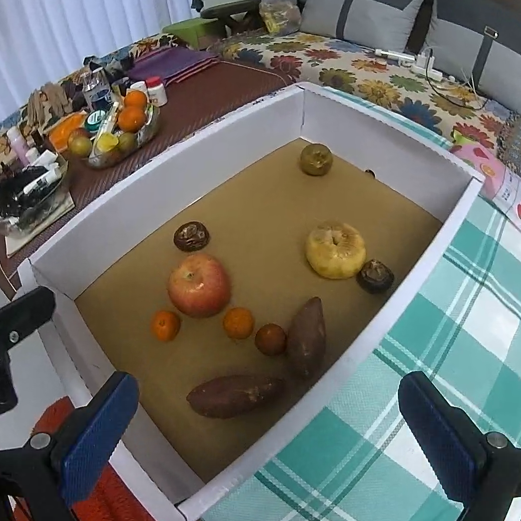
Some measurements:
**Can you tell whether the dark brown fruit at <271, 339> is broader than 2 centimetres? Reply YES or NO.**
YES

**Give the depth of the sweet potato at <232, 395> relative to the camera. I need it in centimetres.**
25.9 centimetres

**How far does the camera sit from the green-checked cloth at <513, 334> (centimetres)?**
30.1 centimetres

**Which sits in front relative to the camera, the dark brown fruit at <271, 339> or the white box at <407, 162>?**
the dark brown fruit

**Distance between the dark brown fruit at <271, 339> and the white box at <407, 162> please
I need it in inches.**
11.9 inches

